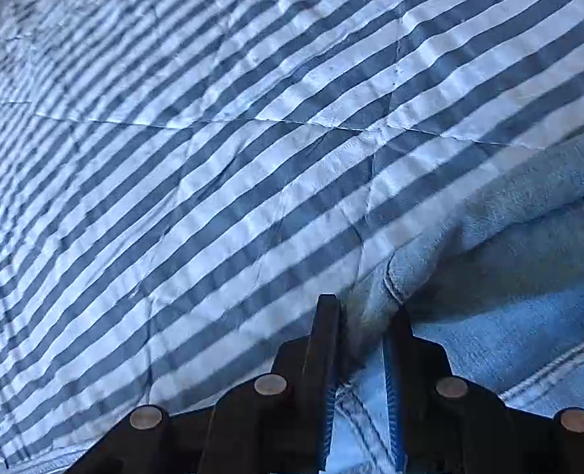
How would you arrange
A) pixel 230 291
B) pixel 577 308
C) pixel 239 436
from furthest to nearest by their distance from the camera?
pixel 230 291, pixel 577 308, pixel 239 436

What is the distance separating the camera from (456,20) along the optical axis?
0.536 ft

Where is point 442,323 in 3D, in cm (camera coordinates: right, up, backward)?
(5.2, -3.1, -13.5)

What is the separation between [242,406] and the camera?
0.07m

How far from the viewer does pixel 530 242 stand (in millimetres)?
117

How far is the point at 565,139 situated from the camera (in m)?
0.14

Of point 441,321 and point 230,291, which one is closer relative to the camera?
point 441,321

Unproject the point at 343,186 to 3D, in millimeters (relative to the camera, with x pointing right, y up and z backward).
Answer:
(23, 22, -178)

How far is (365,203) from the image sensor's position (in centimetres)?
17.3

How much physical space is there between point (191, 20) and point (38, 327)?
0.25m

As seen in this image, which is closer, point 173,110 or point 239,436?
point 239,436

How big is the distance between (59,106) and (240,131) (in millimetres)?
199

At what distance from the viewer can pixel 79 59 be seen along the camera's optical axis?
0.29 metres

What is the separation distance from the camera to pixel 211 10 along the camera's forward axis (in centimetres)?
23.1

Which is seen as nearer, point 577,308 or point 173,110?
point 577,308

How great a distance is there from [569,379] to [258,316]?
135 mm

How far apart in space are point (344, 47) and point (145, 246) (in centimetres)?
15.2

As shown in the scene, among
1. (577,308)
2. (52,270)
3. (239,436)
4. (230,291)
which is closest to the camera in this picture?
(239,436)

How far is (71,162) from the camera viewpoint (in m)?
0.27

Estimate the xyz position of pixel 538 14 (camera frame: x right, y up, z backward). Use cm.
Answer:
(11.4, 10.6, -14.6)

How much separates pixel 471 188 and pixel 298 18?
0.434ft

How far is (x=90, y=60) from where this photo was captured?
0.925 ft

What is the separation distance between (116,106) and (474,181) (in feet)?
0.76
